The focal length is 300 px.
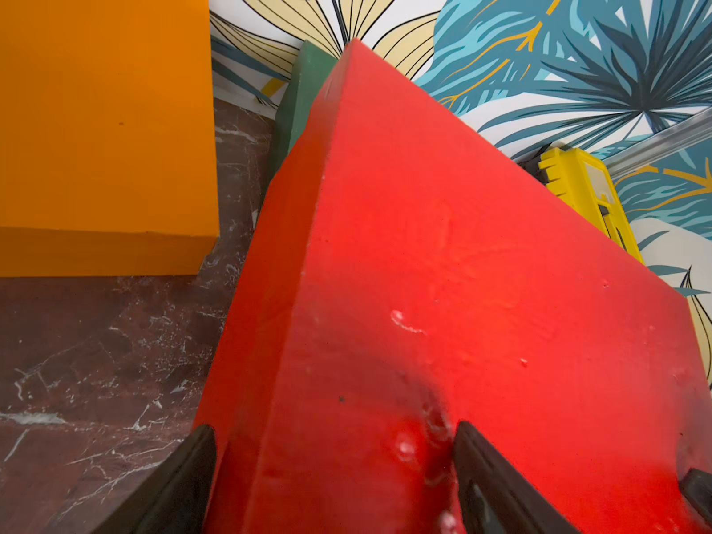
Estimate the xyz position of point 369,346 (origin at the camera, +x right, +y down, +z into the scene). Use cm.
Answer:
(0.4, 2.2, 8.8)

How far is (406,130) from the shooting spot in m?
0.133

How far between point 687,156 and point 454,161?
28.97 inches

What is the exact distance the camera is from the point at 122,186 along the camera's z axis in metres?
0.202

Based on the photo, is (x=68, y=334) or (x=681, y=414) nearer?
(x=681, y=414)

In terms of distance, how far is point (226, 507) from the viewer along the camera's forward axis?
7.0 cm

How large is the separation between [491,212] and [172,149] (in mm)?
235

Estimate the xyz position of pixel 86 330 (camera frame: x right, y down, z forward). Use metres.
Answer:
(-0.249, 0.055, 0.257)

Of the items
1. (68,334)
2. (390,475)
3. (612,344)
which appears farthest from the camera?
(68,334)

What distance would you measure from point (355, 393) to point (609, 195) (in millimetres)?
742

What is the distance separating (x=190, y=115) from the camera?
0.801 feet

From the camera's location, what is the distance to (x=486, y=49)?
1.394ft

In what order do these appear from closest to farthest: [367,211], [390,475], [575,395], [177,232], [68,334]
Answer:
[390,475], [367,211], [575,395], [177,232], [68,334]

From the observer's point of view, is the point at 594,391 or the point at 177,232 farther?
the point at 177,232

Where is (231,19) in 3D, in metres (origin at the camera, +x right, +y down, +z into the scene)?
(-0.151, -0.279, 0.347)

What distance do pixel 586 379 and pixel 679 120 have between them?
0.697 metres

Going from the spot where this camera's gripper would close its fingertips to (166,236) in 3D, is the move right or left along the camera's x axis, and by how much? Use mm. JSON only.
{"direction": "left", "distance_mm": 136}

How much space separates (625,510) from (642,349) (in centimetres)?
10.2

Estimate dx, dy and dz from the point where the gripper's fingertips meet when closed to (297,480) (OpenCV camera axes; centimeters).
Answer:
(-0.6, -0.4, -2.8)

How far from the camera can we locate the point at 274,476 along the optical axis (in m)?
0.066

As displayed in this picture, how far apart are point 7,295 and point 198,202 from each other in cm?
18.7

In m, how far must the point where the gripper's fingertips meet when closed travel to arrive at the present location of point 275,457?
0.032

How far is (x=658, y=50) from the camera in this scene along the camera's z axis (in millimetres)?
454

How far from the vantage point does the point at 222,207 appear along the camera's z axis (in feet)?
1.176

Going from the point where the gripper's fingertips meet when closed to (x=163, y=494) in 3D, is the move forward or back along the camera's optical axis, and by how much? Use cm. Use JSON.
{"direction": "back", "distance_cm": 3.1}

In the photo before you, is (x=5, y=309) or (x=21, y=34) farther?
(x=5, y=309)

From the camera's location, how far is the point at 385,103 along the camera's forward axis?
0.427 ft
